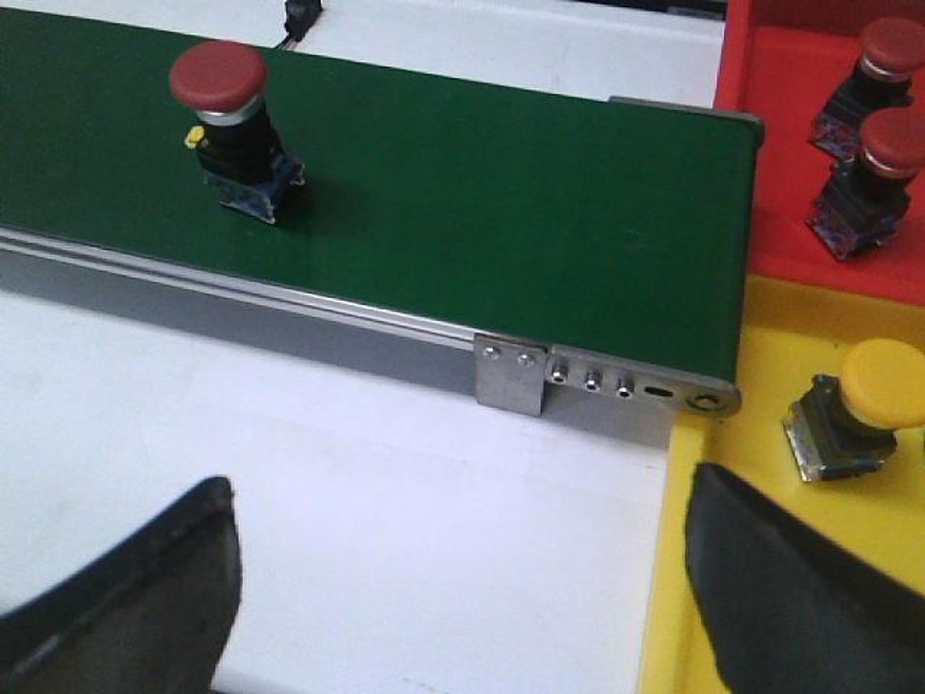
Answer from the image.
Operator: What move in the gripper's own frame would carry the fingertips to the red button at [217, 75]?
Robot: Move the gripper 10.2 cm to the left, 6.5 cm up and 20.9 cm forward.
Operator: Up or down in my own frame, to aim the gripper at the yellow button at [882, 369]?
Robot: For pointing at the yellow button at [882, 369], the required vertical shift in the gripper's own frame is down.
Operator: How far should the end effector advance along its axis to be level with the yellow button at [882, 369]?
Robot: The yellow button at [882, 369] is 15.8 cm ahead.
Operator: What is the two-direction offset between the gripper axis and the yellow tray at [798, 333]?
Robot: Aligning the claw with the yellow tray at [798, 333] in the gripper's frame takes 17.1 cm to the right and 6.0 cm down.
